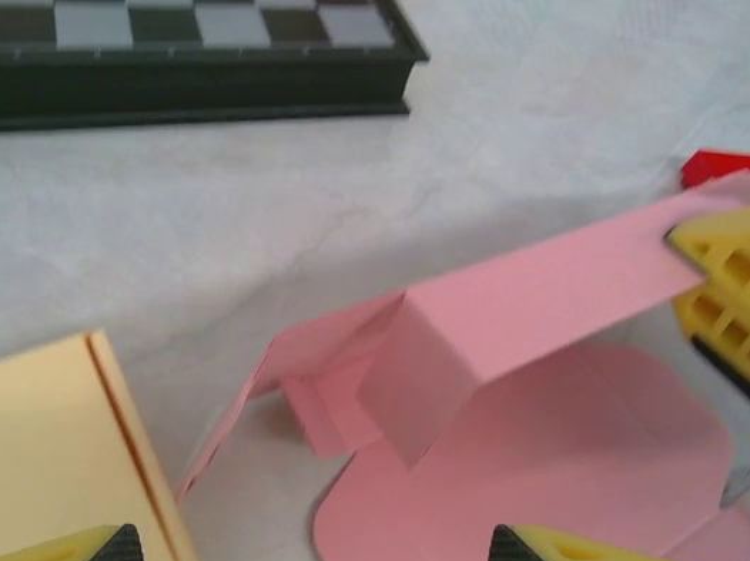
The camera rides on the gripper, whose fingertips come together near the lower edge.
Q1. Along the gripper's forward direction, how far do the fingertips have left to the red block? Give it in centimeters.
A1. 32.0

Q2. In the gripper's own coordinates, how far up or down is the red block from its approach axis? Give it in centimeters.
A2. up by 1.7

Q3. How big is the sideways gap from the hand to the red block, and which way? Give it in centimeters.
A3. right by 27.0

